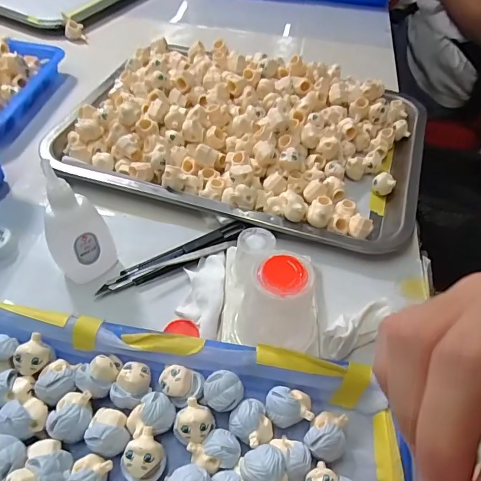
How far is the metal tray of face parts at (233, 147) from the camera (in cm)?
41.6
